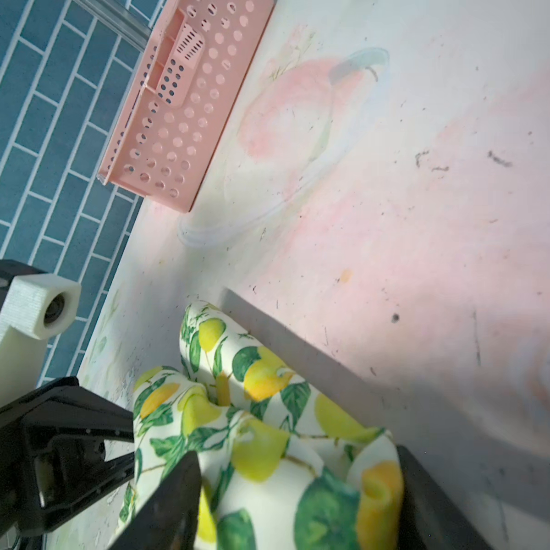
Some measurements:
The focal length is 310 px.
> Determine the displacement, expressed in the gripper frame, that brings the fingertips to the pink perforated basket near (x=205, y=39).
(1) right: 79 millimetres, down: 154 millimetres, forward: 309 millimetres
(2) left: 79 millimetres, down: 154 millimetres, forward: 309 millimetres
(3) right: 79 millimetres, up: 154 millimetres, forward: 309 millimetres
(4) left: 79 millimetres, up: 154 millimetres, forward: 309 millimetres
4
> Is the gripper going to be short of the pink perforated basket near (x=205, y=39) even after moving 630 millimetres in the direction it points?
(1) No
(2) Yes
1
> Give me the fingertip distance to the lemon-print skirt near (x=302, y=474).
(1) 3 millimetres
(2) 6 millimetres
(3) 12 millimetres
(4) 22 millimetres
4
